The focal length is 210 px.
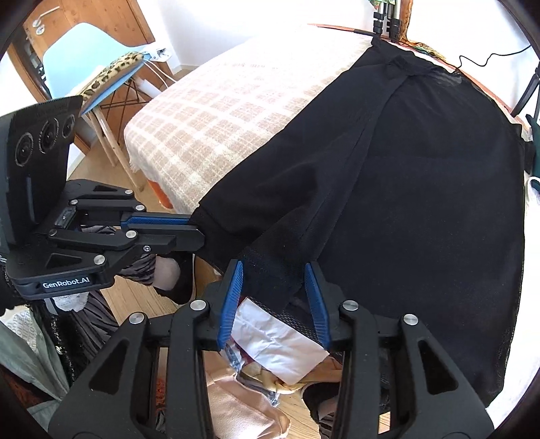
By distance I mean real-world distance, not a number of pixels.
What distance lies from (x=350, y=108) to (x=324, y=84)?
0.248ft

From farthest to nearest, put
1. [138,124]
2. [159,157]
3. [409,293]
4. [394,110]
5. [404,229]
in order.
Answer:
[138,124] > [159,157] > [394,110] > [404,229] > [409,293]

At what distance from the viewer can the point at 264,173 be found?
0.514ft

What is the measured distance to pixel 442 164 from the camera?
0.14 meters

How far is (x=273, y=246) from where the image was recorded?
4.86 inches

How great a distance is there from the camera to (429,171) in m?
0.14

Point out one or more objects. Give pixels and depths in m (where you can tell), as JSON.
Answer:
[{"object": "blue chair", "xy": [88, 60]}, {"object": "table", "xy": [216, 111], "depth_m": 0.242}]

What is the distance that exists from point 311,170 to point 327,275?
71 mm

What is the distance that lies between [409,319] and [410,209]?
0.10 m

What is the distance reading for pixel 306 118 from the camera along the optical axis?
18.9 cm

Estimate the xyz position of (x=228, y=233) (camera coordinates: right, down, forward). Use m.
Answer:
(-0.028, 0.014, 0.135)

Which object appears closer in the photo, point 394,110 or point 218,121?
point 394,110

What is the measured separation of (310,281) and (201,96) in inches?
12.09

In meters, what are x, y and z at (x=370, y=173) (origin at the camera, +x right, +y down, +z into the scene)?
(0.080, -0.032, 0.153)

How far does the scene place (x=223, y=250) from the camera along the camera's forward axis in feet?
0.44

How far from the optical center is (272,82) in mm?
254

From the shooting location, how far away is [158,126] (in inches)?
10.48

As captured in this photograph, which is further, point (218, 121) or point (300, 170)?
point (218, 121)
